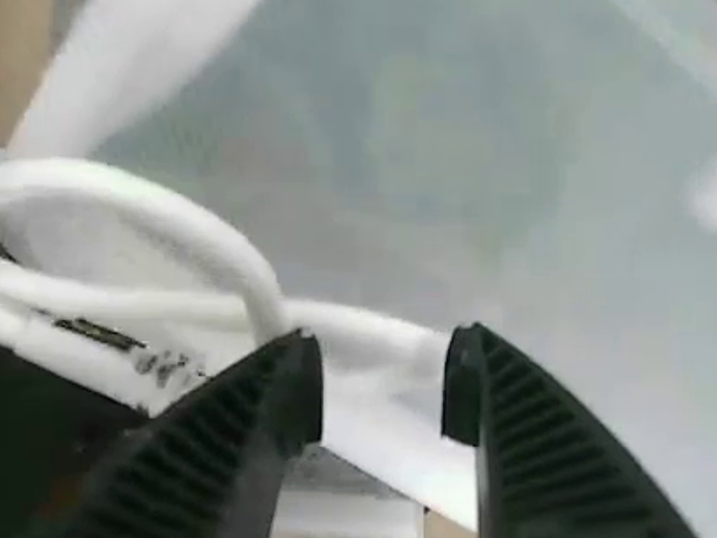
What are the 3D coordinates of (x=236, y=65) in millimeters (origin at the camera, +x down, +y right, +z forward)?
(-38, -23, 148)

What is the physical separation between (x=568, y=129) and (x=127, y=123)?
0.286 ft

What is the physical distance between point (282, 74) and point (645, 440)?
0.14 metres

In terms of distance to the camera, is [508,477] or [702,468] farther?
[702,468]

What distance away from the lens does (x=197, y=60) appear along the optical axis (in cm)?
14.7

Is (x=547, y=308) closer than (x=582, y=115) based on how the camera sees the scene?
No

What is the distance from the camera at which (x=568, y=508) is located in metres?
0.09

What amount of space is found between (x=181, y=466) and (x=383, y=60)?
8.2 centimetres

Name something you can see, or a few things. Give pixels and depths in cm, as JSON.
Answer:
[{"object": "translucent white pouch", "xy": [501, 136], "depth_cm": 15.6}]

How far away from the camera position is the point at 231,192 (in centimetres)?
16.9

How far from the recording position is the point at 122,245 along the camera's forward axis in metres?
0.18

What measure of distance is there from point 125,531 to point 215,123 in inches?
3.48

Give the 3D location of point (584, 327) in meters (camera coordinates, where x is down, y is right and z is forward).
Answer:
(0.014, 0.053, 0.191)

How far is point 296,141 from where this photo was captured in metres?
0.16

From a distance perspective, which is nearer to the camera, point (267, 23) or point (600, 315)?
point (267, 23)

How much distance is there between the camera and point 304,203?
6.70 inches

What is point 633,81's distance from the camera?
0.481 feet

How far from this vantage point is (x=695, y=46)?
0.14 metres
